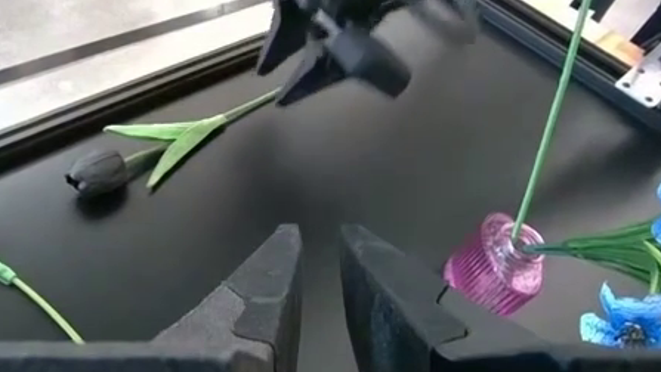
The point at (249, 282) is at a depth of 0.075 meters.
The picture puts the point at (170, 127) at a depth of 0.415 meters.
Of the point at (541, 225) and the point at (0, 49), nearest the camera position is the point at (541, 225).
